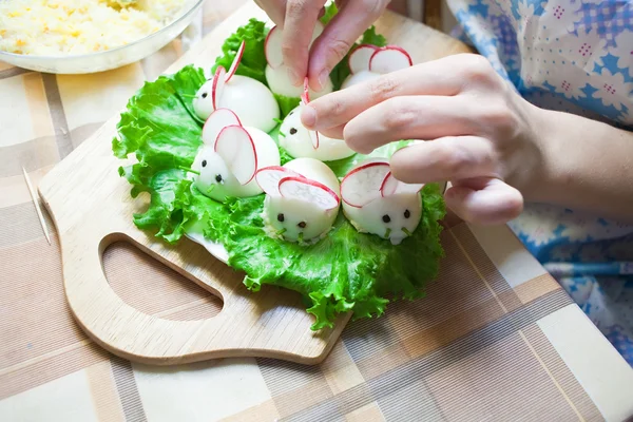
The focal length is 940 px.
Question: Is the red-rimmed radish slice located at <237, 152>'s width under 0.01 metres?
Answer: No.

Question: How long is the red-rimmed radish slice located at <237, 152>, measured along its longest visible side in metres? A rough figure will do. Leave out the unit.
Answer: 0.03

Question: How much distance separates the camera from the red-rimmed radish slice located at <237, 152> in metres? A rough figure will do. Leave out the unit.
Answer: 0.56

